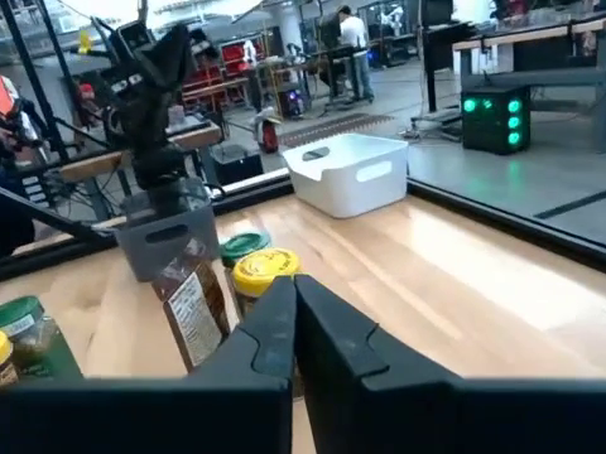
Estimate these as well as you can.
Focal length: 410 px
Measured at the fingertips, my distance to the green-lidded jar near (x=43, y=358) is 286 millimetres.
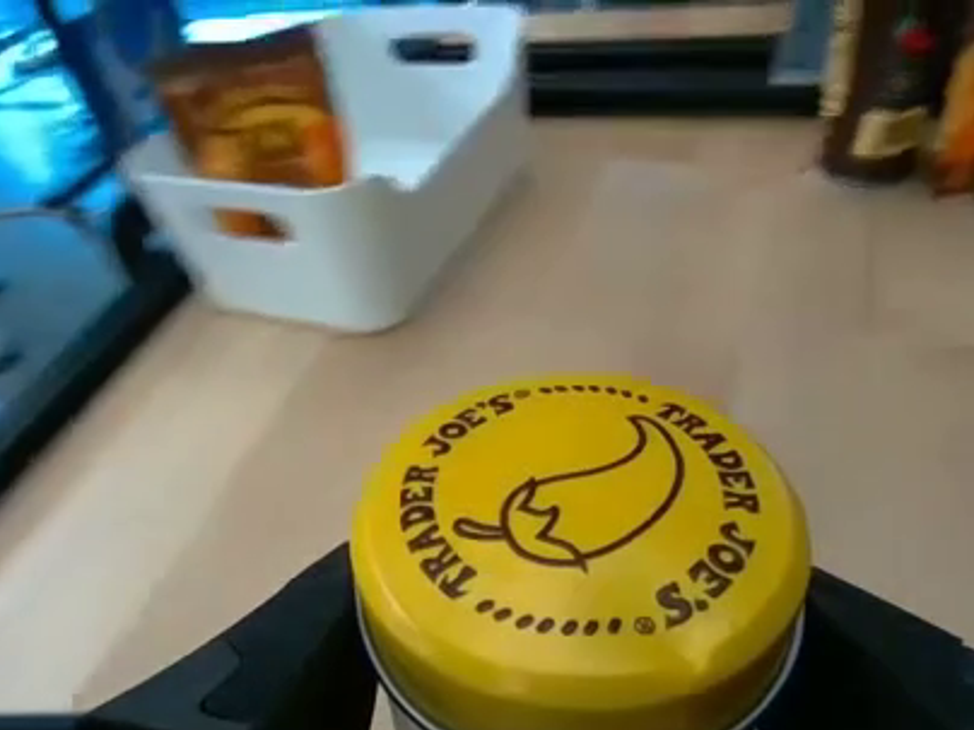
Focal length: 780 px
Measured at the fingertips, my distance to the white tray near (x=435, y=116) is 427 millimetres.
